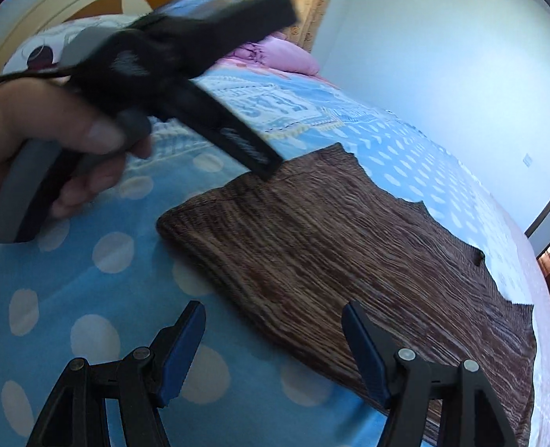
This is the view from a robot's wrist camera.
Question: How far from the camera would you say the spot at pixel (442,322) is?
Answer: 136 millimeters.

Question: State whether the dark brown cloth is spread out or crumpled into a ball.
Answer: Spread out

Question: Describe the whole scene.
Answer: A dark brown piece of cloth lies on a blue, patterned fabric surface that looks like a bed. A hand at the left holds a black gripper device over the cloth, and two more black gripper jaws show at the bottom edge. Pink and white bedding and a pale wall are visible in the background.

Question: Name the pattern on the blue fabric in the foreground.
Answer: Pale polka dots

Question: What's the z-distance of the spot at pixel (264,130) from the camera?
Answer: 297 millimeters.

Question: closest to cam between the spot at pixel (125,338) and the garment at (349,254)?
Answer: The spot at pixel (125,338).

